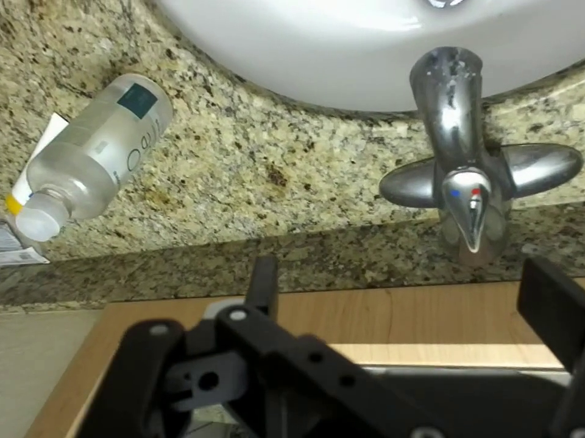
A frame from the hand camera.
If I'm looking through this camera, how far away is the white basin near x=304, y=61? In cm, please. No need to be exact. Around 38 cm.
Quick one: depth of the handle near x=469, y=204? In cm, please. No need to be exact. Around 29 cm.
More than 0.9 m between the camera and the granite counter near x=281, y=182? No.
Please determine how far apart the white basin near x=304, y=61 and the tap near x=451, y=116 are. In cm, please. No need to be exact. Around 16 cm.
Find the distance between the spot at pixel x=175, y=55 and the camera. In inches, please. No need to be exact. Around 15 in.
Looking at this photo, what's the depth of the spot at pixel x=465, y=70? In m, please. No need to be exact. Around 0.25 m.
